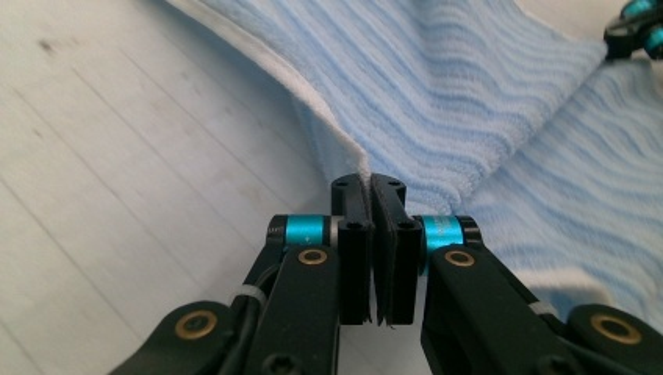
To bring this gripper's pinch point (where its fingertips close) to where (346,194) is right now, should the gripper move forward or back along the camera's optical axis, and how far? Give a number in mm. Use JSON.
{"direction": "back", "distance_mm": 20}

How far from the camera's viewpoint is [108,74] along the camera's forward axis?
0.132 meters

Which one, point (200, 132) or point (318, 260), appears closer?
point (318, 260)

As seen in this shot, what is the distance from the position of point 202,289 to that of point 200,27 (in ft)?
0.399

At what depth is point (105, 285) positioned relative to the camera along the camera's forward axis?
9.7 centimetres

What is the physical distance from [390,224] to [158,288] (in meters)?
0.071

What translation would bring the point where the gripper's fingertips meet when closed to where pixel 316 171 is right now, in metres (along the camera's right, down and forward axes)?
(-0.016, -0.012, 0.014)

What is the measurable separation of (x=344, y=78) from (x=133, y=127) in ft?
0.287

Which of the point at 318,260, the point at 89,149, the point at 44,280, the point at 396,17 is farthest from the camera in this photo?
the point at 396,17

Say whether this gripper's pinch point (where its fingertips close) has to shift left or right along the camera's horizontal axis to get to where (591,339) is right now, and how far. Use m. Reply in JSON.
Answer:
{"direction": "right", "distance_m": 0.030}

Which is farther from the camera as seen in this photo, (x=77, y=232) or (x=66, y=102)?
(x=66, y=102)

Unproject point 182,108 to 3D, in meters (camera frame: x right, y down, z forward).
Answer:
(-0.058, -0.031, 0.133)

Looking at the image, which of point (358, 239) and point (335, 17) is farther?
point (335, 17)

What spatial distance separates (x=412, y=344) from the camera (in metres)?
0.107

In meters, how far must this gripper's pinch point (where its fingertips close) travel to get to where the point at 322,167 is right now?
0.021

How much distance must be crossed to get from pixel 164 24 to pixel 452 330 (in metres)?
0.167

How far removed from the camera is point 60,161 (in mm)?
111

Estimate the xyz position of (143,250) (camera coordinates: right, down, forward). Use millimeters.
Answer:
(-58, 20, 104)

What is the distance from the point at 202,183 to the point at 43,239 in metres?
0.047

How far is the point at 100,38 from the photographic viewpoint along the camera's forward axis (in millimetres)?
140

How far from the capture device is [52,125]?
0.116m

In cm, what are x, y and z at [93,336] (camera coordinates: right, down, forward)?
(-6.4, 4.0, 9.0)

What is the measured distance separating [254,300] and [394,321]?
36mm

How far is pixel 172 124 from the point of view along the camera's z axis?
129mm

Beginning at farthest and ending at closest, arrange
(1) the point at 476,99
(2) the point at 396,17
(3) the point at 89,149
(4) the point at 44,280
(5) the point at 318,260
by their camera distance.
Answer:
(2) the point at 396,17 > (1) the point at 476,99 > (3) the point at 89,149 > (4) the point at 44,280 > (5) the point at 318,260

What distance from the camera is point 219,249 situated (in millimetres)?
110

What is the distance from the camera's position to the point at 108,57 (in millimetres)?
136
